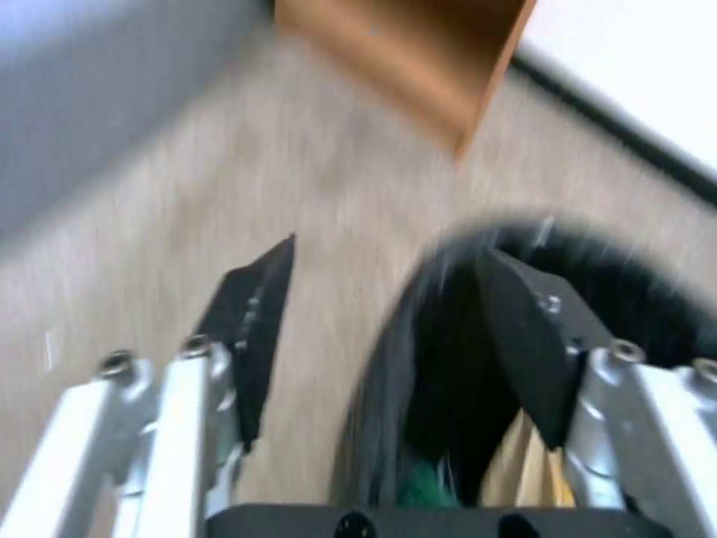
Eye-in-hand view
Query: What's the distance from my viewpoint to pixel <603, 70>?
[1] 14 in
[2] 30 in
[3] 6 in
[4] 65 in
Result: 2
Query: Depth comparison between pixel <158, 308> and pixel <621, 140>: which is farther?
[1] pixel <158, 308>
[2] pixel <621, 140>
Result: 2
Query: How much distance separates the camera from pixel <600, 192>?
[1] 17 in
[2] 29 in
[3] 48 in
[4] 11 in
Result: 2
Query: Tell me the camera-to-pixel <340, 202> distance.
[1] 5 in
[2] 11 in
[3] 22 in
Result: 3
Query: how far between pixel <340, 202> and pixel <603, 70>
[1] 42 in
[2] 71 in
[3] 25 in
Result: 3
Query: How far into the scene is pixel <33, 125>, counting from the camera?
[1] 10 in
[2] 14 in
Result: 2
